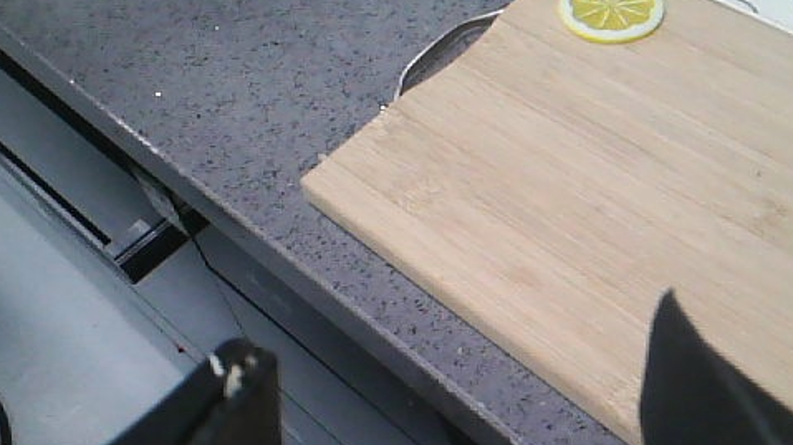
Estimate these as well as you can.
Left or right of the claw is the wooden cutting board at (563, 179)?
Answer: right
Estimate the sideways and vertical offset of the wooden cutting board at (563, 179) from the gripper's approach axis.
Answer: 55 millimeters to the right, 71 millimeters down
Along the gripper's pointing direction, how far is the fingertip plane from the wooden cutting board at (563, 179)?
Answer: 268 millimeters
